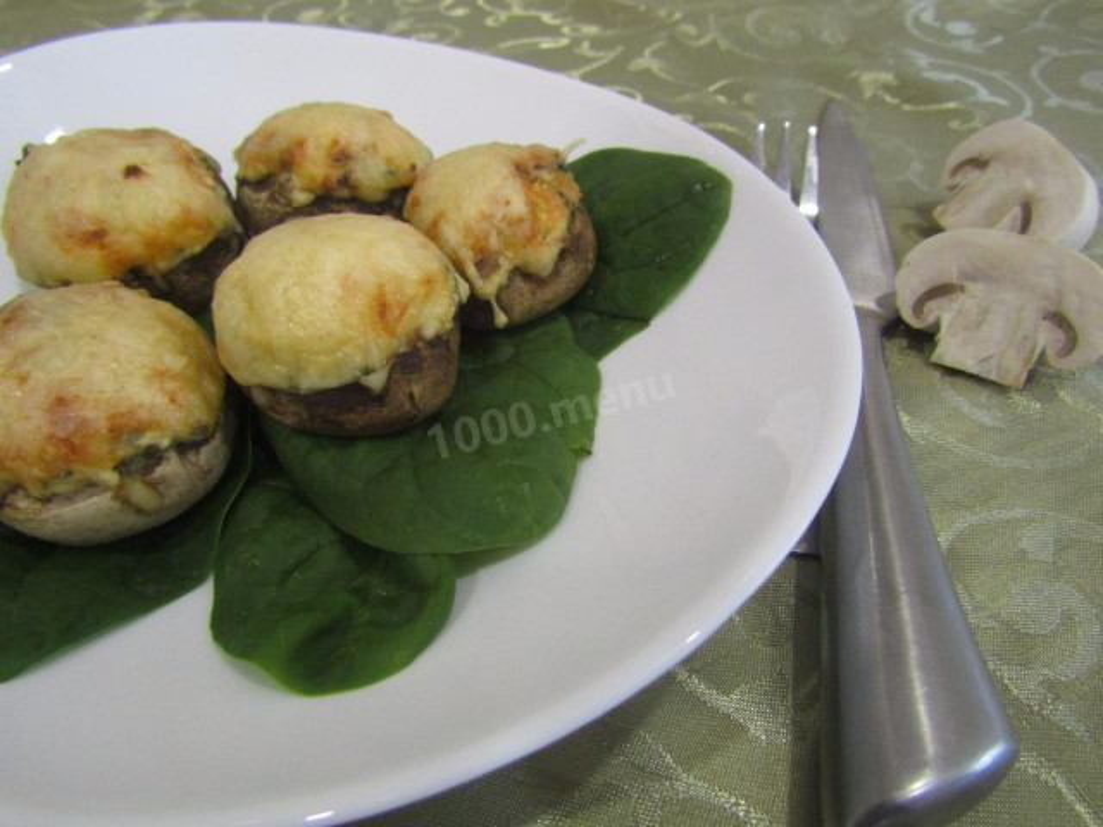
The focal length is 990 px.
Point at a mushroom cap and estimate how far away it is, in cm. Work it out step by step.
Pixel: (1019, 185)
Opposite edges: (943, 166), (1098, 207)
Span in pixels = √((1098 - 943)² + (207 - 166)²) = 160 px
Physical span ≈ 4.1 cm
Depth = focal length × physical span / span in pixels = 990 × 4.1 / 160 = 25.4 cm
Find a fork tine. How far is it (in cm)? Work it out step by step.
Pixel: (810, 180)
Opposite edges: (809, 219), (814, 124)
Span in pixels = √((814 - 809)² + (219 - 124)²) = 95 px
Physical span ≈ 2.5 cm
Depth = focal length × physical span / span in pixels = 990 × 2.5 / 95 = 26.1 cm
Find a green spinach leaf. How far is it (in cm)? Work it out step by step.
Pixel: (462, 452)
Opposite edges: (324, 514), (597, 390)
Span in pixels = √((597 - 324)² + (514 - 390)²) = 300 px
Physical span ≈ 5.6 cm
Depth = focal length × physical span / span in pixels = 990 × 5.6 / 300 = 18.5 cm
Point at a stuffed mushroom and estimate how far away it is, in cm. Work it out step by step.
Pixel: (342, 324)
Opposite edges: (212, 305), (459, 340)
Span in pixels = √((459 - 212)² + (340 - 305)²) = 249 px
Physical span ≈ 4.6 cm
Depth = focal length × physical span / span in pixels = 990 × 4.6 / 249 = 18.3 cm
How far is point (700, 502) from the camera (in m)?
0.171
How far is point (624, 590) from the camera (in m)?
0.162
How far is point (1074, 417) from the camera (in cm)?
23.3
